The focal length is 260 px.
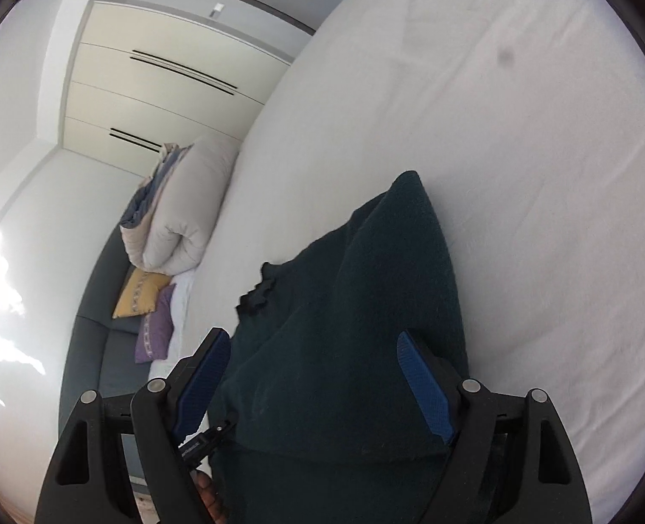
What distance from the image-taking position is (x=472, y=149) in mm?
177

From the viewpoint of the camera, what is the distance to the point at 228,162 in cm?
125.4

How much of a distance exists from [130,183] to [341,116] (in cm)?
265.7

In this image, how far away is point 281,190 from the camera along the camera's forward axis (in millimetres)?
497

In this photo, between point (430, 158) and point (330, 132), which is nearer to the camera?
point (430, 158)

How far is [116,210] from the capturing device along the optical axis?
182.5cm

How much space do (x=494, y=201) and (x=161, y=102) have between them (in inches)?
96.16

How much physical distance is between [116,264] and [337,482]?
6.662 ft

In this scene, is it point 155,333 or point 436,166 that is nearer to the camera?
point 436,166

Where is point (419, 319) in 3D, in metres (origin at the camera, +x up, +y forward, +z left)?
(-0.037, 0.157, -0.062)

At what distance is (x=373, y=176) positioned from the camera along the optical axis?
0.914ft

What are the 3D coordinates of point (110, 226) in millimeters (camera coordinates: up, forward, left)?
(313, 1722, 1844)

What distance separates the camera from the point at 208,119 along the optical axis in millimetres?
1857

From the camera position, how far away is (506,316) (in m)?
0.13

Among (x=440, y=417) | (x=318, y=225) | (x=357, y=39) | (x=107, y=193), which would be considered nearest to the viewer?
(x=440, y=417)

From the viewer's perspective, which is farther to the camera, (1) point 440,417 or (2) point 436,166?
(2) point 436,166

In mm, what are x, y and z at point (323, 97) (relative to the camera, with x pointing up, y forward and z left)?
(346, 474, -5)

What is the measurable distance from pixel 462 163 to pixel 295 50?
7.958ft

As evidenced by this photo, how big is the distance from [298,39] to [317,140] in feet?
7.23

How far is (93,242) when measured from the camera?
1544 mm

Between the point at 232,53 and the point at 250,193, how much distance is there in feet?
5.43

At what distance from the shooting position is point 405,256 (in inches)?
6.89

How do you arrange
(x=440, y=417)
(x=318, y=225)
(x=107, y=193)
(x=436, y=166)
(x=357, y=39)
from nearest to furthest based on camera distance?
(x=440, y=417) < (x=436, y=166) < (x=318, y=225) < (x=357, y=39) < (x=107, y=193)
